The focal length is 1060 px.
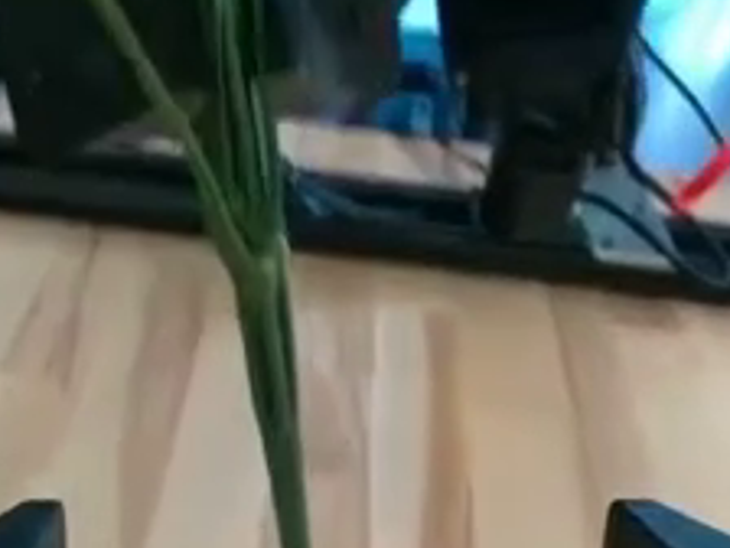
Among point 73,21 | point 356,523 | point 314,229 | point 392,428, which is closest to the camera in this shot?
point 73,21

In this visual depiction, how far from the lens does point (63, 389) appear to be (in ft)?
1.558

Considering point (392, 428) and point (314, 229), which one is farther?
point (314, 229)

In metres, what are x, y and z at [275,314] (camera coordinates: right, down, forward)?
(-0.014, 0.006, 0.157)

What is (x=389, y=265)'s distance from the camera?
0.621 meters

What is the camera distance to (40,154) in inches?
7.66

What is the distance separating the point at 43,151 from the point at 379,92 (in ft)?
0.206

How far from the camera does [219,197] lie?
14.5cm

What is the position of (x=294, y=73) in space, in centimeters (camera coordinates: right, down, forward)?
(-0.9, -2.5, 13.7)

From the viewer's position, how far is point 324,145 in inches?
29.35

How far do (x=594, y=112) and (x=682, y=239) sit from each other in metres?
0.111

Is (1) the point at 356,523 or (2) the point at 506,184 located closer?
(1) the point at 356,523

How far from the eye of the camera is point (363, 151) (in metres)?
0.740

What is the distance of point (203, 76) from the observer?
0.453ft

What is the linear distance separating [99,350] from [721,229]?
0.400 m

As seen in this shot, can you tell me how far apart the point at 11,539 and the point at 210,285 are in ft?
1.602

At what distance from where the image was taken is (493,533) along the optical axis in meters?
0.437

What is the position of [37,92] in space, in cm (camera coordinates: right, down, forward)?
(-5.9, -3.2, 19.0)

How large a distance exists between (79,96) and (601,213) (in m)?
0.495

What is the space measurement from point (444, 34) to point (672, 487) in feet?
1.022

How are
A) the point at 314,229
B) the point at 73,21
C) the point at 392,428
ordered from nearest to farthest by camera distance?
1. the point at 73,21
2. the point at 392,428
3. the point at 314,229

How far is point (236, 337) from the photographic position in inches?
20.99
